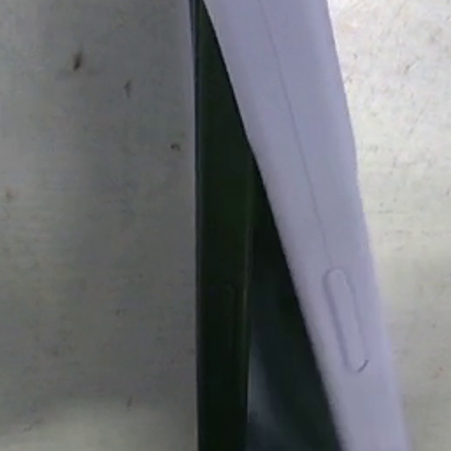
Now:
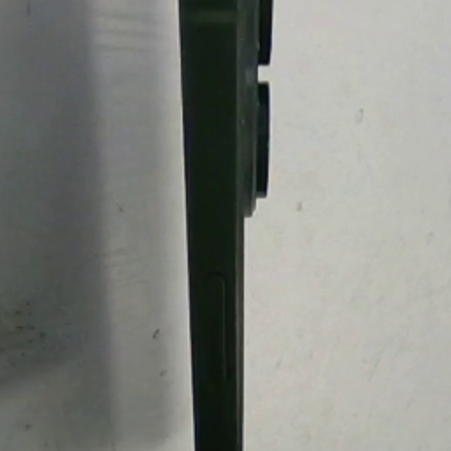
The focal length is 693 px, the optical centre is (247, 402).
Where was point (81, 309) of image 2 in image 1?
out of view
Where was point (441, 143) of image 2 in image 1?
out of view
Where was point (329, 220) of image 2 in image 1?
out of view
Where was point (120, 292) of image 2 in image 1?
out of view
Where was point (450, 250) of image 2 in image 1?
out of view
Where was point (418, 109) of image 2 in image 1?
out of view
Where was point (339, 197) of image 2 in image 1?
out of view
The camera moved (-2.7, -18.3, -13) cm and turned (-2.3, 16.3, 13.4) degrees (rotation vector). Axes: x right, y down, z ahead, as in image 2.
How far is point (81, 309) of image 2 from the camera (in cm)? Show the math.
Same point in image 1: out of view, so can't triangulate
Depth ≈ 17.0 cm
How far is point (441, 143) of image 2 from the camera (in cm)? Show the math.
Same point in image 1: out of view, so can't triangulate
Depth ≈ 27.6 cm
